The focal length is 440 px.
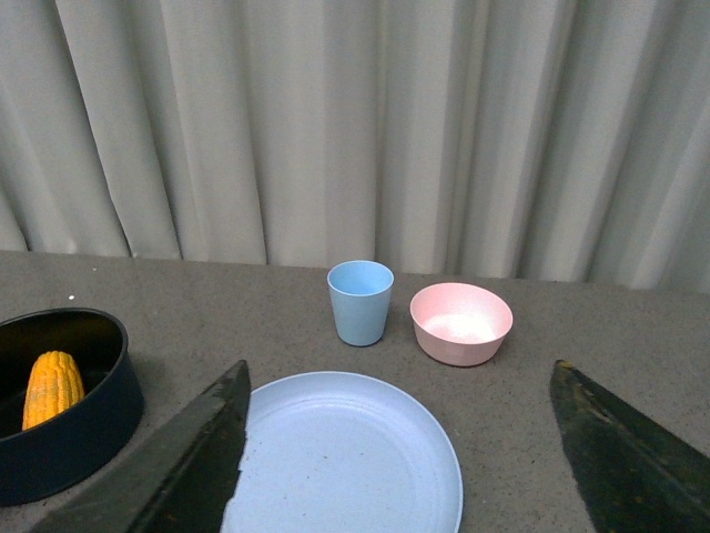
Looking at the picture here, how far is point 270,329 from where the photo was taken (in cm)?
57.3

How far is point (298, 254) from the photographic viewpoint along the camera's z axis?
711 mm

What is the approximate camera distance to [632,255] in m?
0.657

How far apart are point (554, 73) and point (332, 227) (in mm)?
357

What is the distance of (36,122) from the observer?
0.609 meters

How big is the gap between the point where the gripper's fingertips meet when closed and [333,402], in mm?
363

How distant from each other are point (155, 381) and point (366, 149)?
1.297ft

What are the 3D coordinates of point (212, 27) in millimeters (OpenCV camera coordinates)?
(-173, -296, 529)

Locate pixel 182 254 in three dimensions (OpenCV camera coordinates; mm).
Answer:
(-293, -29, 745)

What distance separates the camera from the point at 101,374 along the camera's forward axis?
1.625 feet

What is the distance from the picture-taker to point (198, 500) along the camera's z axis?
7.4cm

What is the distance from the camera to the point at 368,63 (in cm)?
55.5

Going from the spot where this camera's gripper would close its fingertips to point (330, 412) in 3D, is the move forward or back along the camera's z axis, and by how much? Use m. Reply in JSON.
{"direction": "forward", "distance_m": 0.338}

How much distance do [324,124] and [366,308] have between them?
0.837 ft

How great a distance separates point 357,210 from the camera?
65.3 centimetres

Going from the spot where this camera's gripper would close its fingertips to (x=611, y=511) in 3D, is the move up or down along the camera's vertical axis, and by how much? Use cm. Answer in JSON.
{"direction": "down", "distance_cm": 2.1}

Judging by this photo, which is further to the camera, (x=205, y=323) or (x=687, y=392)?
(x=205, y=323)

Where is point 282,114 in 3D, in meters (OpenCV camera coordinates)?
(-0.099, -0.212, 0.596)

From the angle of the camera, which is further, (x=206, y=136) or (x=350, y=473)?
(x=206, y=136)

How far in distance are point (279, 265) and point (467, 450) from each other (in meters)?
0.418

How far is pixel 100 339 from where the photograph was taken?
470 millimetres

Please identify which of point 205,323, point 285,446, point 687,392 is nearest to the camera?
point 285,446

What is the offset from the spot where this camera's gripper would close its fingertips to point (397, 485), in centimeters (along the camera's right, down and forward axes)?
(2.8, 15.8, 27.1)

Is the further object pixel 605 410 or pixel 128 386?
pixel 128 386

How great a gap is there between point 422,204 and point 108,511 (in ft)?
2.020

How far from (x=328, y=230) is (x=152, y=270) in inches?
11.55

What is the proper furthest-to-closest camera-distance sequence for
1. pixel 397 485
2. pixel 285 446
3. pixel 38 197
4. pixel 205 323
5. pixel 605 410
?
pixel 38 197 > pixel 205 323 > pixel 285 446 > pixel 397 485 > pixel 605 410
